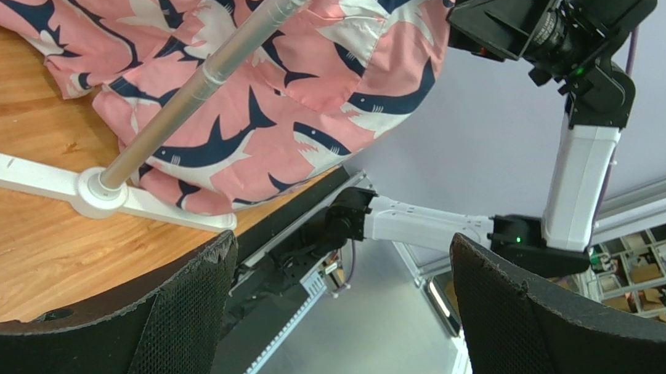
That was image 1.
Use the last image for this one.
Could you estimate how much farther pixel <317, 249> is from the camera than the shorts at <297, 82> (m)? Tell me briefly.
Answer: 0.280 m more distance.
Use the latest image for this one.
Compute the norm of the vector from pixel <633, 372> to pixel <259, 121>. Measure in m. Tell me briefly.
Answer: They're about 0.438 m apart.
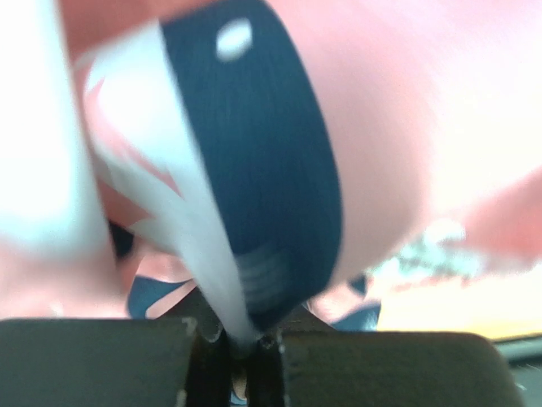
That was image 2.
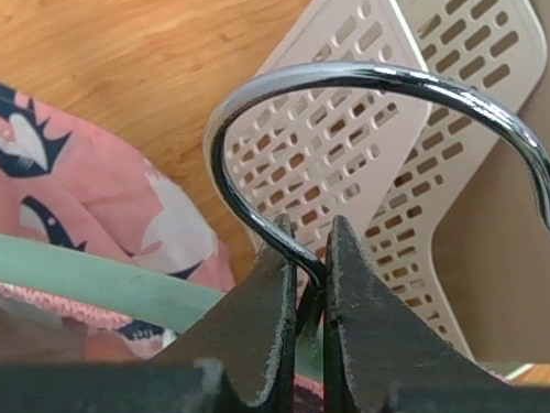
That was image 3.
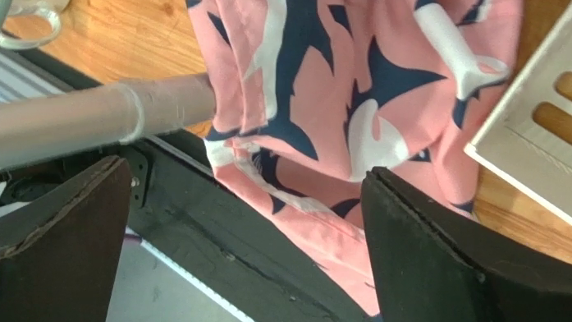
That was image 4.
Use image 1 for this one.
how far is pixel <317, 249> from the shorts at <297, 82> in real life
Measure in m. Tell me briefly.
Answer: Roughly 0.357 m.
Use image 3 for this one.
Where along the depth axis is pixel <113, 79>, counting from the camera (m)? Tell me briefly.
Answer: Looks like 0.556 m.
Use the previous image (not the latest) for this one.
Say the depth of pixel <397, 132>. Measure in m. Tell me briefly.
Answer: Around 0.349 m.
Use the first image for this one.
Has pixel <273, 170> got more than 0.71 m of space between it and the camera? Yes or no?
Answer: No
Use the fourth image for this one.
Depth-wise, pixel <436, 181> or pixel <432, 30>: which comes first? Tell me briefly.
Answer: pixel <432, 30>
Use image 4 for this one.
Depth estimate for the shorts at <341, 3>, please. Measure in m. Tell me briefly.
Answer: About 0.320 m from the camera.
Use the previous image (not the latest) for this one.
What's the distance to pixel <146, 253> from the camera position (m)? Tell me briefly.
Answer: Approximately 0.508 m.
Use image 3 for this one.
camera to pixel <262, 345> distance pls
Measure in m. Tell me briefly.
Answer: About 0.085 m.
